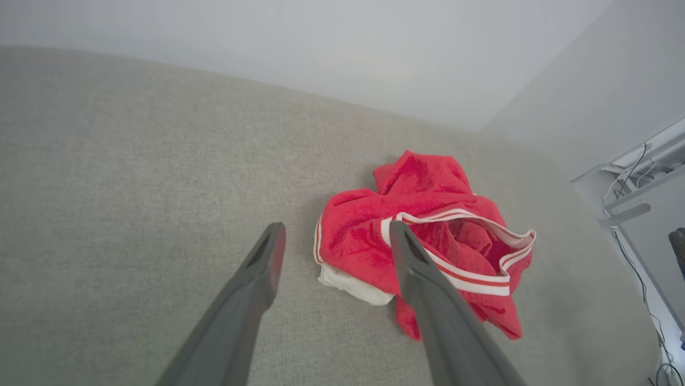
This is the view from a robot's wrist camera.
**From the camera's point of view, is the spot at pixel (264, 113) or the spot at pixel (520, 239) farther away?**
spot at pixel (264, 113)

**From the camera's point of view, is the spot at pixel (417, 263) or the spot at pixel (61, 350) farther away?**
spot at pixel (61, 350)

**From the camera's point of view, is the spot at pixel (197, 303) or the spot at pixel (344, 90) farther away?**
spot at pixel (344, 90)

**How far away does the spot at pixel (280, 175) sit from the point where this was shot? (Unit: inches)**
11.1

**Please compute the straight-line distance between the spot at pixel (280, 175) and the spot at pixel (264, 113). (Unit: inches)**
3.9

